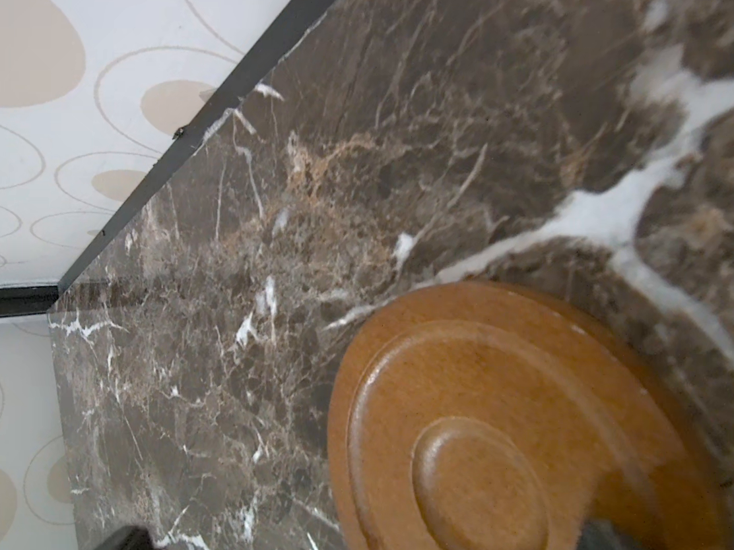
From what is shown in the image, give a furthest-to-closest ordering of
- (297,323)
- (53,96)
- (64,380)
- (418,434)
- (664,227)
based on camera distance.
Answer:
1. (64,380)
2. (53,96)
3. (297,323)
4. (418,434)
5. (664,227)

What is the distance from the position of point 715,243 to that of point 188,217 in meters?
0.232

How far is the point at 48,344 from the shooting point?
22.60 inches

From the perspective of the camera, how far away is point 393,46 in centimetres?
14.0

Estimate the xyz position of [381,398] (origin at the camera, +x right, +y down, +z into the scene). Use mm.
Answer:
(5, 37, 139)

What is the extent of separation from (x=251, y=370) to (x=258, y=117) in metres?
0.107

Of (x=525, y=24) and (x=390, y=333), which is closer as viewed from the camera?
(x=525, y=24)

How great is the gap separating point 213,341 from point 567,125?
0.193 metres

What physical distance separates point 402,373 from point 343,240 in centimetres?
5.2

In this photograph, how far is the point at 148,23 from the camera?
0.695ft

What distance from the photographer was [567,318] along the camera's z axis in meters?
0.096

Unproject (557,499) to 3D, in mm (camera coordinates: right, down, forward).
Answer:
(45, 49, 102)

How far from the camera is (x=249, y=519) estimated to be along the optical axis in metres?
0.217

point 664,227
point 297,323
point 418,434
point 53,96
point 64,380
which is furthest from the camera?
point 64,380

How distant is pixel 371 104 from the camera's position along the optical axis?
14.8 centimetres

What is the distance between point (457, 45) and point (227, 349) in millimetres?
166

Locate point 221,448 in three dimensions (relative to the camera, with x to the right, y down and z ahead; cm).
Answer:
(-7.7, 8.7, 23.3)

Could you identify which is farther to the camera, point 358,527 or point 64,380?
point 64,380

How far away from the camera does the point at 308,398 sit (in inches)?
7.04

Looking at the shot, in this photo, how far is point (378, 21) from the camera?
0.145 m

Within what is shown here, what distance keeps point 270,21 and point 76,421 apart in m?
0.430

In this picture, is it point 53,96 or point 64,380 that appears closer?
point 53,96

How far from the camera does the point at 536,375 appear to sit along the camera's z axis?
102 millimetres
